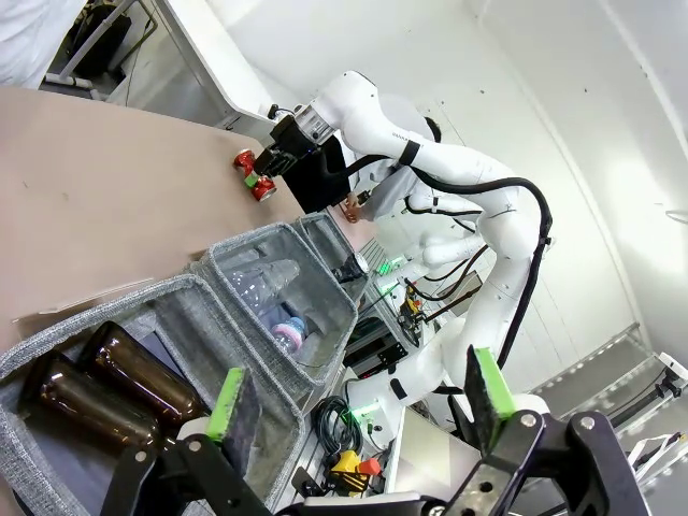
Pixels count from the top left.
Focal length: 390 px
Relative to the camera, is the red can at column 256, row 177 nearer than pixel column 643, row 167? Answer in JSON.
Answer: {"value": true}
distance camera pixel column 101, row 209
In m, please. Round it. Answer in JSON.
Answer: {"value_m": 0.42}
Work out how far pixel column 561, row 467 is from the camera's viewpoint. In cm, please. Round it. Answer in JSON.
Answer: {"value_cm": 9}
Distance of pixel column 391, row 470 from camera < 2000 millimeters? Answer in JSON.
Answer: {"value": true}
